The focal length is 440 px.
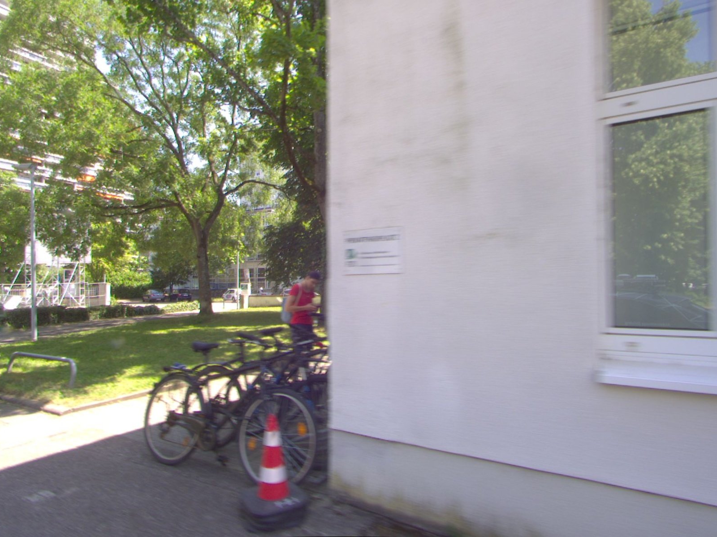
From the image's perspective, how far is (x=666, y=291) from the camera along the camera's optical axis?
285 cm

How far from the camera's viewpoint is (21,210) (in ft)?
45.4

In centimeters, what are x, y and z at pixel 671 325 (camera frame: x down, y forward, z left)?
(34, 284, -195)

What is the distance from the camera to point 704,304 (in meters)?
2.77

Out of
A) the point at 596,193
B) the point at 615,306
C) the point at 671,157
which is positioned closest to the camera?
the point at 596,193

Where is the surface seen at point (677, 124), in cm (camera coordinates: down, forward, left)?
(-82, 269, -186)

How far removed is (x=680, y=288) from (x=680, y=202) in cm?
52

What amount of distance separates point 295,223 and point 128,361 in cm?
1426

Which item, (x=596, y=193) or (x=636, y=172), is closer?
(x=596, y=193)

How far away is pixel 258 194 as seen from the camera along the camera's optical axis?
81.5 feet

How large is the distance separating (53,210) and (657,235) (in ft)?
57.4

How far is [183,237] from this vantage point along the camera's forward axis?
21.3m

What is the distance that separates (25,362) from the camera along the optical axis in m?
7.54

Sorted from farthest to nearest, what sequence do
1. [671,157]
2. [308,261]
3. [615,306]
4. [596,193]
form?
[308,261] → [671,157] → [615,306] → [596,193]

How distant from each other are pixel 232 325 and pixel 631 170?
1356 centimetres

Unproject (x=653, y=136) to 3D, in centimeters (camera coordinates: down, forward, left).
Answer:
(-81, 291, -187)

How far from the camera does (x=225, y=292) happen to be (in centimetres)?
5789

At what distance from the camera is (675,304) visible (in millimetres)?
2820

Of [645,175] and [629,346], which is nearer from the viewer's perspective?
[629,346]

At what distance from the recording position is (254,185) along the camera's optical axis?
21087mm

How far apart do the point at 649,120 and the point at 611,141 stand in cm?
22

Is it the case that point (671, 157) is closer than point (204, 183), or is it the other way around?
point (671, 157)

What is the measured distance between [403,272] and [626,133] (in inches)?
64.5
